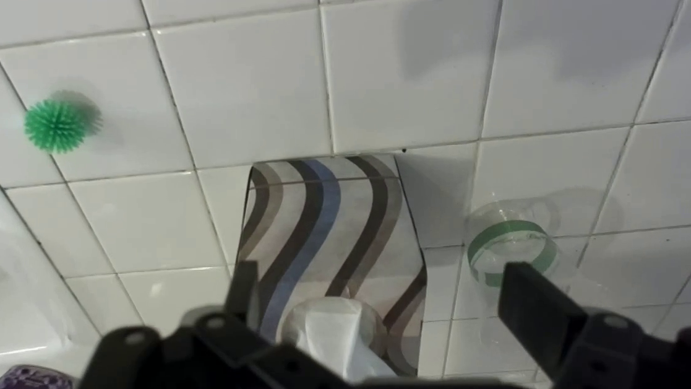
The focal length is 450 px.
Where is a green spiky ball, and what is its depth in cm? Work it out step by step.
Location: (54, 116)
Edges: (52, 153), (58, 101)
Apparent size = sqrt((58 - 52)^2 + (153 - 101)^2) = 52 px
True size ≈ 3.7 cm
Distance = focal length * true size / apparent size = 450 * 3.7 / 52 = 32.0 cm
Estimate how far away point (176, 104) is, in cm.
32.9
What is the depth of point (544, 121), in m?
0.33
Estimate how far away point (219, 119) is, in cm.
33.7
